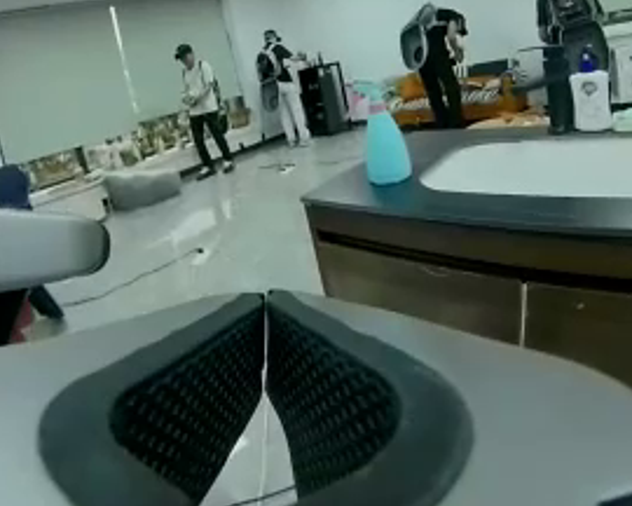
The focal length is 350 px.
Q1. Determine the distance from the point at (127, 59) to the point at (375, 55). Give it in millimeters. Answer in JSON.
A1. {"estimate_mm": 3351}

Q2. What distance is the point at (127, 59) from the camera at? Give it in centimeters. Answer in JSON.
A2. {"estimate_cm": 359.5}

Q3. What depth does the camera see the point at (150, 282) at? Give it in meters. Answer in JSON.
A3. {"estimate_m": 2.043}

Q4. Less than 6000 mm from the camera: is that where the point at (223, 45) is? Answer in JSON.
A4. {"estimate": true}

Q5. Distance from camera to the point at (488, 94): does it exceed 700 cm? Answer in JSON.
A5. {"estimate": false}

